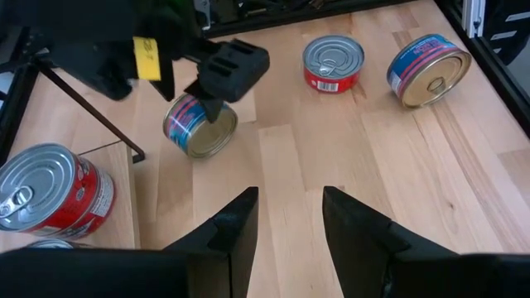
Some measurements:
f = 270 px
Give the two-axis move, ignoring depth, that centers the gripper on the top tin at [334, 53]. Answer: right: 3.3 inches, up: 2.2 inches
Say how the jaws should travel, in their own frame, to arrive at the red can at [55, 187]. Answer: left: 8.1 inches, down: 2.4 inches, forward: 4.8 inches
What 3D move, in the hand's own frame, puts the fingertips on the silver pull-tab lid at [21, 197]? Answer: left: 9.3 inches, down: 2.7 inches, forward: 4.6 inches
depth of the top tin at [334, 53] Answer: 15.0 inches
